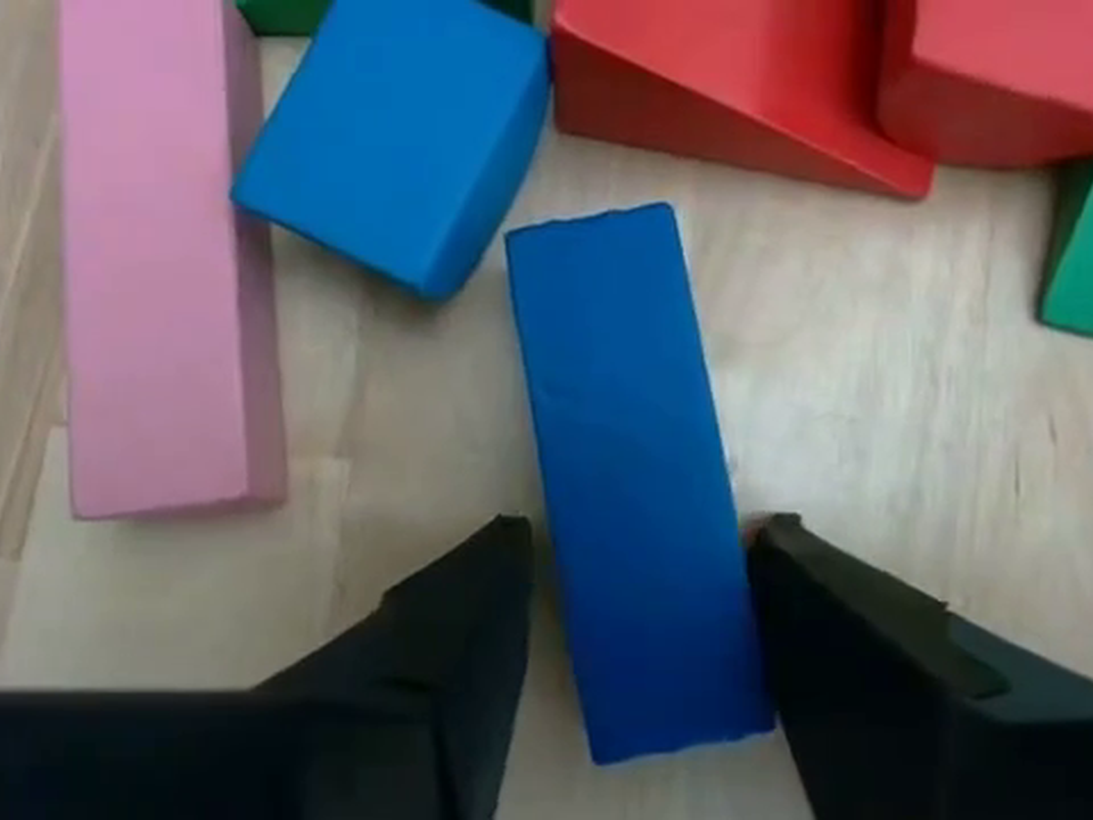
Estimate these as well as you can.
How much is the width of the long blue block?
2.4 cm
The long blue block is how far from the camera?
9.6 cm.
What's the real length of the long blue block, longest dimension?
7.0 cm or so.
